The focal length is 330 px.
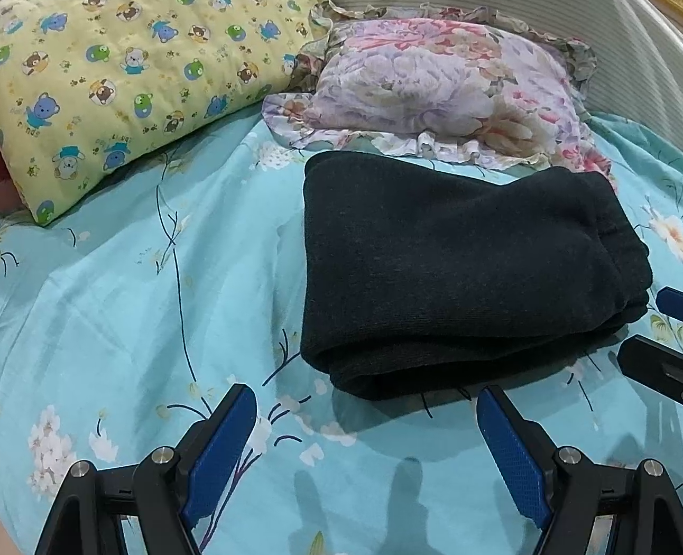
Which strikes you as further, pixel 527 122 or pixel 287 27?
pixel 287 27

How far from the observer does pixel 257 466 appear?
0.137 metres

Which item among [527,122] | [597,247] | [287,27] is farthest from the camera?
[287,27]

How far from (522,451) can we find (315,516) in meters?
0.102

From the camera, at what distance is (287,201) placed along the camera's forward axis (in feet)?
0.936

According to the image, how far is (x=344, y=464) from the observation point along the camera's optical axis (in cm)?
13.9

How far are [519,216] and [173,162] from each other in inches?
14.03

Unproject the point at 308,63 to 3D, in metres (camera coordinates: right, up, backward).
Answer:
(-0.052, 0.306, -0.391)

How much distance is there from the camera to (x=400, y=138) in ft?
1.169

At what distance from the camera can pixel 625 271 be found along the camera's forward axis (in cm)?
15.0

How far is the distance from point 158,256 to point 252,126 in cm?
22.1

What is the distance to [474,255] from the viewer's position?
6.21 inches

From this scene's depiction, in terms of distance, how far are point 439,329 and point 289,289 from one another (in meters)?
0.121

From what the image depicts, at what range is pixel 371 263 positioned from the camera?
0.141 metres

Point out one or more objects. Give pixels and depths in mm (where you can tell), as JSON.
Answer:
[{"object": "yellow pillow", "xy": [125, 66]}, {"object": "floral pillow", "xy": [447, 82], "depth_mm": 330}, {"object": "bed sheet", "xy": [108, 315], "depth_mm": 191}]

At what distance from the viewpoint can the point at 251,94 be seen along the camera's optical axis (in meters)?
0.364

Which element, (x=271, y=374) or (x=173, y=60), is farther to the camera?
(x=173, y=60)

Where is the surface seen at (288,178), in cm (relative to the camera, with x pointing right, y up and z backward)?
(-5.3, 9.8, -31.1)
